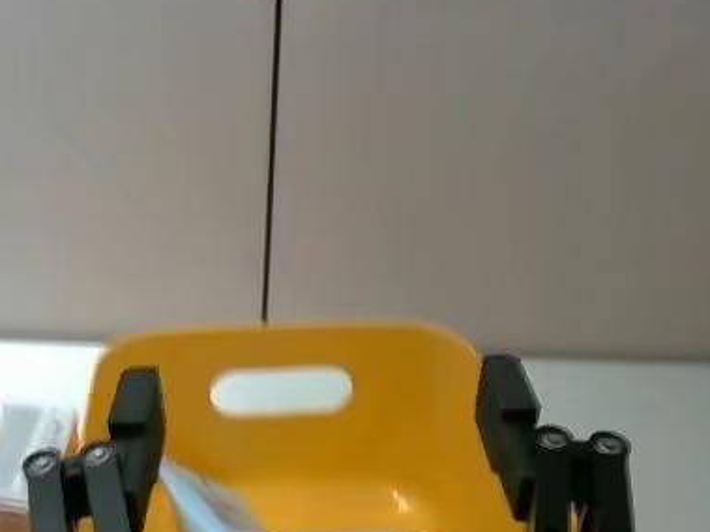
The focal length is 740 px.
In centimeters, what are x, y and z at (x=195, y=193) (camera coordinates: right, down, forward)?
(-11.0, -4.9, 50.3)

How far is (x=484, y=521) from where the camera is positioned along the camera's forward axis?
0.377 meters

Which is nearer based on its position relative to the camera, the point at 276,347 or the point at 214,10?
the point at 276,347

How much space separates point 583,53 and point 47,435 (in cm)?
37.4

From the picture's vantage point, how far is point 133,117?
472mm

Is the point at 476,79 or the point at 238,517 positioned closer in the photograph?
the point at 238,517

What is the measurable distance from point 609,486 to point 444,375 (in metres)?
0.261

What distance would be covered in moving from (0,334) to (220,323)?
0.562 feet

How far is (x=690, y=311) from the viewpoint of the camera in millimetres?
558

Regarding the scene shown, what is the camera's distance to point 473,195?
512 millimetres

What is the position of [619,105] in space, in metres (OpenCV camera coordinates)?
(0.166, -0.101, 0.481)

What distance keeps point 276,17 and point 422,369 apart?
0.225 m

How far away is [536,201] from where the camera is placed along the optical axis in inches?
20.21

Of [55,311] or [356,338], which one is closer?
[356,338]

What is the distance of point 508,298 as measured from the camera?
55.1 centimetres

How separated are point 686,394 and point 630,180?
182mm

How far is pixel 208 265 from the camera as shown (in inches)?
20.94

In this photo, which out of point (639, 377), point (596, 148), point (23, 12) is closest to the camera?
point (23, 12)

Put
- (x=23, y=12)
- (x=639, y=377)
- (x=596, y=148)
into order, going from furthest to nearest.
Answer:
(x=639, y=377) > (x=596, y=148) > (x=23, y=12)

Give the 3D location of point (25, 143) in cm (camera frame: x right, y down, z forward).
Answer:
(-21.8, -8.1, 47.4)

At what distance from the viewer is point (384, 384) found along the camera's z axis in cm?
41.6

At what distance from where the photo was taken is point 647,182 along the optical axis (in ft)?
1.663

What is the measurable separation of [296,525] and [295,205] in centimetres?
21.3
